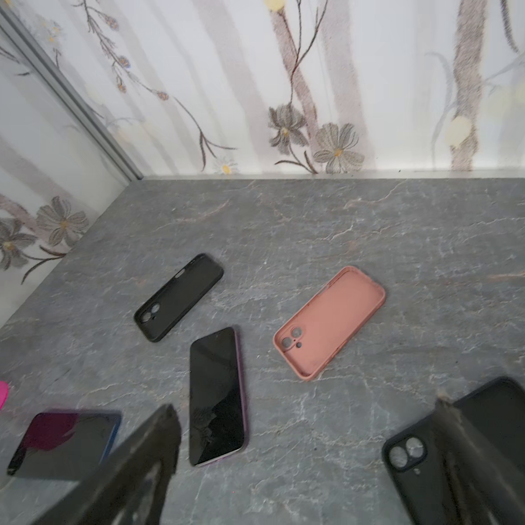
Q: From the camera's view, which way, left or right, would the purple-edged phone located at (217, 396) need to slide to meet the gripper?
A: right
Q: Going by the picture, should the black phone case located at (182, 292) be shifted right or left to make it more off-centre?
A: left
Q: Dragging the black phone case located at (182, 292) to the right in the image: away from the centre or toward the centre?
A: toward the centre
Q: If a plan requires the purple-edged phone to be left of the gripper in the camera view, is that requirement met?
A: yes
